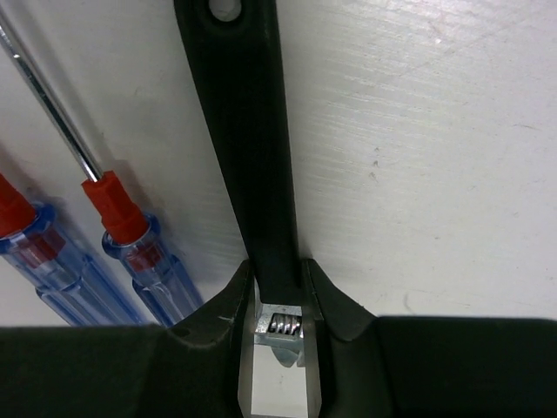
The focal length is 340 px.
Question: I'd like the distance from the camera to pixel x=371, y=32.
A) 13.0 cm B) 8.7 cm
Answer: B)

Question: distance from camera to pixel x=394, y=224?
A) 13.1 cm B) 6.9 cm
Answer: A)

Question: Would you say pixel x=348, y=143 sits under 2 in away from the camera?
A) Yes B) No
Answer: B)

